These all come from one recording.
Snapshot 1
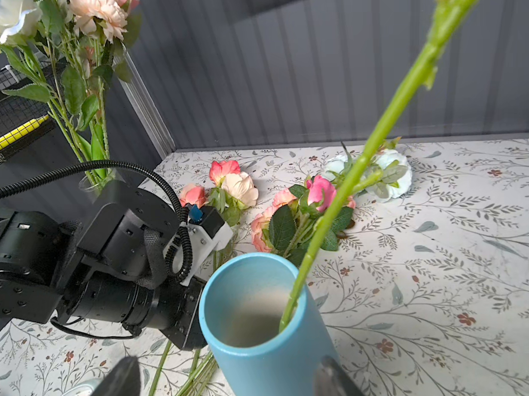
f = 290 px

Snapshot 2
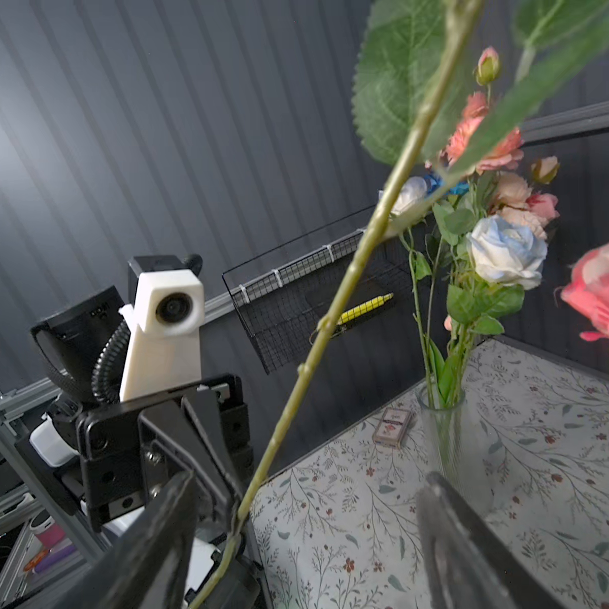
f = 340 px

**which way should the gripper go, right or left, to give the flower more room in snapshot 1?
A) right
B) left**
A

